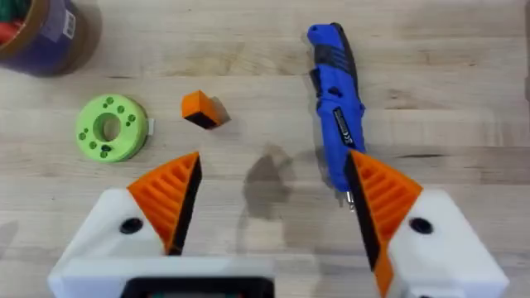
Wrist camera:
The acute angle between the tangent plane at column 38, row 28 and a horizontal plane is 87 deg.
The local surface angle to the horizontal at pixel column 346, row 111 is 12 deg.
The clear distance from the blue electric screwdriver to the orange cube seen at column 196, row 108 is 4.7in.
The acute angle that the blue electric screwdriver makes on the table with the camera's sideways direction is 81 deg.
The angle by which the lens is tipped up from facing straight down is 7 deg.
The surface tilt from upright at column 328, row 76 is 72 deg.
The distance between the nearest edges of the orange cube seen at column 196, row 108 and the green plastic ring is 2.8in.
